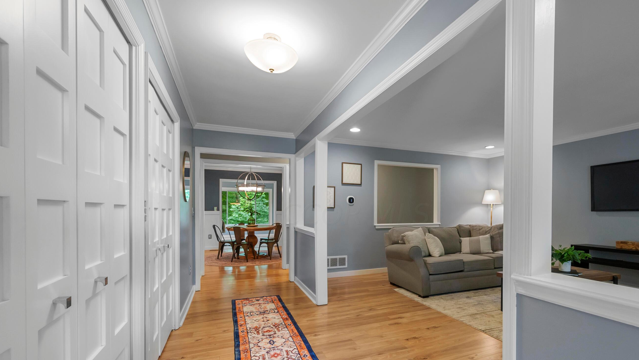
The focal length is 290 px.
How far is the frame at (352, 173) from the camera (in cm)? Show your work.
Endpoints: (351, 162), (351, 184)
Real size ≈ 39.3 cm
Size in pixels = 184 − 162 = 22 px
Distance = focal length × real size / size in pixels = 290 × 39.3 / 22 = 518.0 cm
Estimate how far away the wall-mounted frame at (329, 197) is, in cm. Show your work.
Endpoints: (313, 185), (313, 209)
Real size ≈ 41.4 cm
Size in pixels = 209 − 185 = 24 px
Distance = focal length × real size / size in pixels = 290 × 41.4 / 24 = 500.2 cm
